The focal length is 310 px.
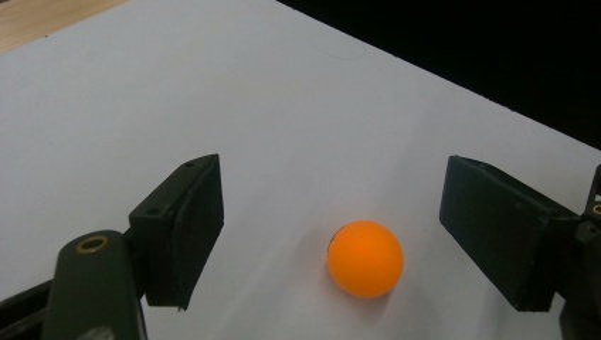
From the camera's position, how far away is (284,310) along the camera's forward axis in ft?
0.533

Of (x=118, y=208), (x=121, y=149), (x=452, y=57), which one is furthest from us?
(x=452, y=57)

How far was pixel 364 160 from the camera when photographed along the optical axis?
0.231 meters

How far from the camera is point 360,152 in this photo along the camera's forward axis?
235 mm

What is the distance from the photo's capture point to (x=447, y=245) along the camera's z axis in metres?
0.201

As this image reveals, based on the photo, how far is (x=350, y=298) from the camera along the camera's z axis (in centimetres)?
17.2

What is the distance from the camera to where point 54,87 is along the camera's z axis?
224 mm

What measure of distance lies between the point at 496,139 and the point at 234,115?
0.740 feet

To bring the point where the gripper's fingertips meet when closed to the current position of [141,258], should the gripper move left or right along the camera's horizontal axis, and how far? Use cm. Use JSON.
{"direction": "left", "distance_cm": 4.4}

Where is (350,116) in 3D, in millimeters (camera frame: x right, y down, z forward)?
(42, -44, 256)

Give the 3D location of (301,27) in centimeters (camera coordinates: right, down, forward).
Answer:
(0.1, -14.9, 32.0)

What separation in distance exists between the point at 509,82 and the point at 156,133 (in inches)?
16.00

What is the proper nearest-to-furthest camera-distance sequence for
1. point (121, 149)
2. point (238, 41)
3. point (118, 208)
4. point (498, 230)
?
1. point (498, 230)
2. point (118, 208)
3. point (121, 149)
4. point (238, 41)

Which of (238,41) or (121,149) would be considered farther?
(238,41)

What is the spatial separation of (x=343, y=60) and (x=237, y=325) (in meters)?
0.247

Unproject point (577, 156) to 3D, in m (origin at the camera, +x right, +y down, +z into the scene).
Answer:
(0.248, -0.012, 0.273)

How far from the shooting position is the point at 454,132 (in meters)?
0.265

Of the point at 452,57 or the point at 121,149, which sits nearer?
the point at 121,149

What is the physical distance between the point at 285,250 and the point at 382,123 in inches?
5.40

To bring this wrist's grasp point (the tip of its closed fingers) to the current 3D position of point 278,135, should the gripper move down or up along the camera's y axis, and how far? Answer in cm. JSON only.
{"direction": "up", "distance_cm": 2.8}

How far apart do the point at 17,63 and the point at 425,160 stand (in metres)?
0.321

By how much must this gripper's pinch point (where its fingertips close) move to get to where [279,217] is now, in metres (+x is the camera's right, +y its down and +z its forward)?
(-0.023, 0.028, 0.082)

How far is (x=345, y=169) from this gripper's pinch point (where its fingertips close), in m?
0.114

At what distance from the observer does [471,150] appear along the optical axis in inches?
10.03

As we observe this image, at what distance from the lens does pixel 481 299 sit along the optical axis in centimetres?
18.3

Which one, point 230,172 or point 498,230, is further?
point 230,172

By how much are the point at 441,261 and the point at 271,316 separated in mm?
111
